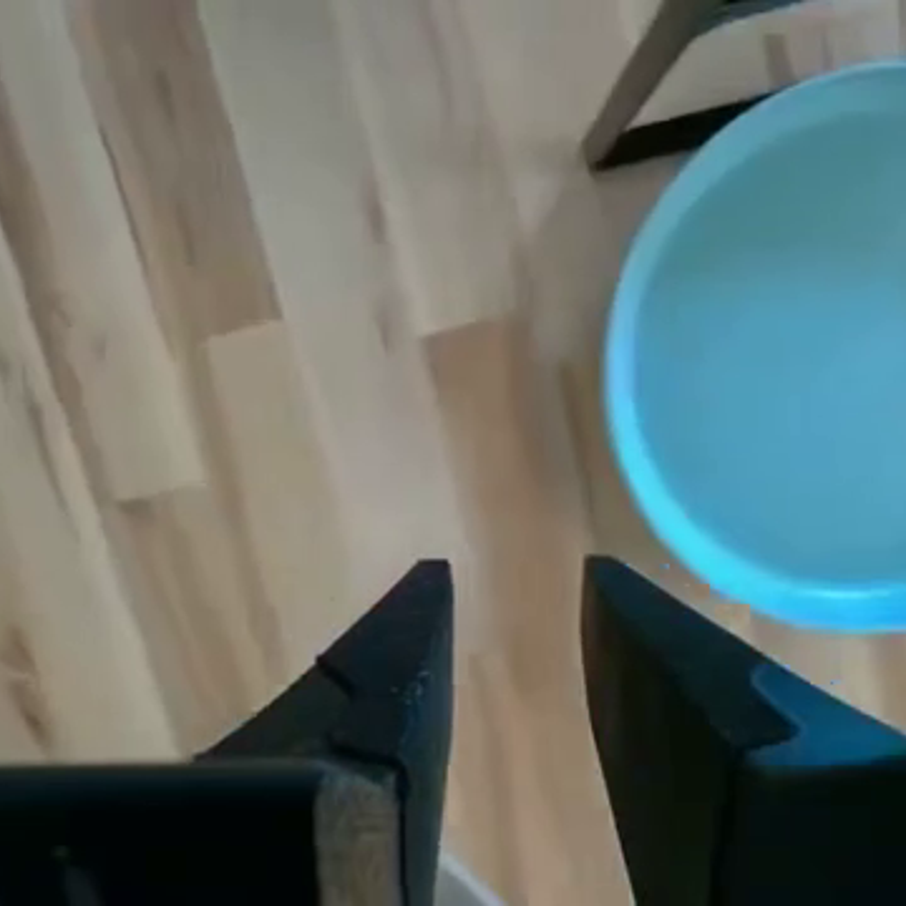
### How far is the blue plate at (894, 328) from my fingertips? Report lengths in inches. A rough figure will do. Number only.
9

